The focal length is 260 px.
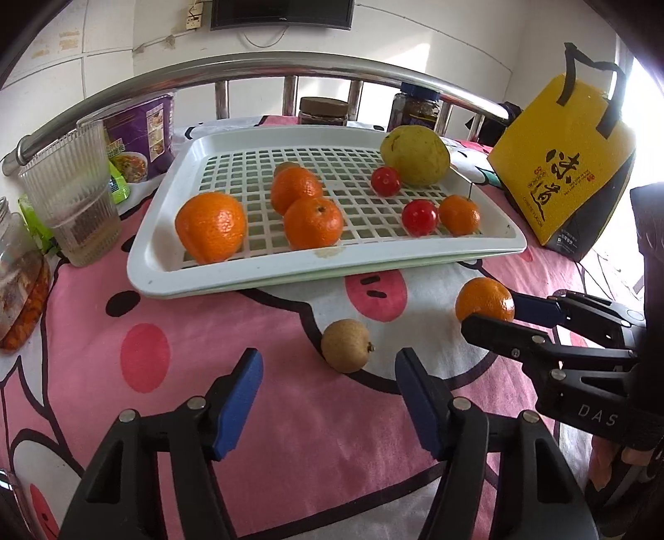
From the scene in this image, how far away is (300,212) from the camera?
0.469 feet

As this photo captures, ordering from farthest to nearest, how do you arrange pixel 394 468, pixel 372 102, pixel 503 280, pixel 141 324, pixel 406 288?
pixel 372 102 → pixel 503 280 → pixel 406 288 → pixel 141 324 → pixel 394 468

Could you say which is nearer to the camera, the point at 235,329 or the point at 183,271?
the point at 183,271

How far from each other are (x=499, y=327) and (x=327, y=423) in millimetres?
100

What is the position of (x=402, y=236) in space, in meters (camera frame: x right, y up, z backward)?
(0.057, 0.039, -0.190)

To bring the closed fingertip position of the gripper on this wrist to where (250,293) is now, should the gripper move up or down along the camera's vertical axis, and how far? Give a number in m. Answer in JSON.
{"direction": "up", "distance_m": 0.031}

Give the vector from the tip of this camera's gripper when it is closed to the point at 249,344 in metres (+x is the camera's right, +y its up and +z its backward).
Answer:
(-0.043, 0.003, -0.002)

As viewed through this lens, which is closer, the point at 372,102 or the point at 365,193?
the point at 365,193

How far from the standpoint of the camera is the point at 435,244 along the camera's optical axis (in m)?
0.146

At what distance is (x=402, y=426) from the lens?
112mm

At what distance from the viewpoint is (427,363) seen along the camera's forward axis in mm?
137

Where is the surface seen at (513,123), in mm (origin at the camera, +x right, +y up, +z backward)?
(319, 281, -282)

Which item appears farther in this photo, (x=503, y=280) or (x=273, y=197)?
(x=503, y=280)

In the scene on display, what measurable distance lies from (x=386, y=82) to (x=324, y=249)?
1.752 feet

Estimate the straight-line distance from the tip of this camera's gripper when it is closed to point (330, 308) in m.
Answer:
0.032

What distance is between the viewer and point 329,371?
0.421 ft

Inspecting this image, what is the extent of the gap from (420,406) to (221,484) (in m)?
0.094

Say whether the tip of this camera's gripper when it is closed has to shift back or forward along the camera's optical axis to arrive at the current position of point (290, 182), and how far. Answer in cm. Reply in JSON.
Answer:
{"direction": "forward", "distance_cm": 3.1}

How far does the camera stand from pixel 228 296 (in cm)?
14.9

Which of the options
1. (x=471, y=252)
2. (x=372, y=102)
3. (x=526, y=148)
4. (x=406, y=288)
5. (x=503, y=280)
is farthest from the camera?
(x=372, y=102)

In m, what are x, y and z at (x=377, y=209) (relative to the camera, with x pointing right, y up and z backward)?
(0.043, 0.067, -0.212)

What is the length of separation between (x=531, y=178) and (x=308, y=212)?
13.46 inches

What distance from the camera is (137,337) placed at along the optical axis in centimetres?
12.1

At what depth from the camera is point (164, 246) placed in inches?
5.60

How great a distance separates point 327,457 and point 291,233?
12.2cm

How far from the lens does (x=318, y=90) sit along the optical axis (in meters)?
1.176

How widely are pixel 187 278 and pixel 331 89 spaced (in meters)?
1.589
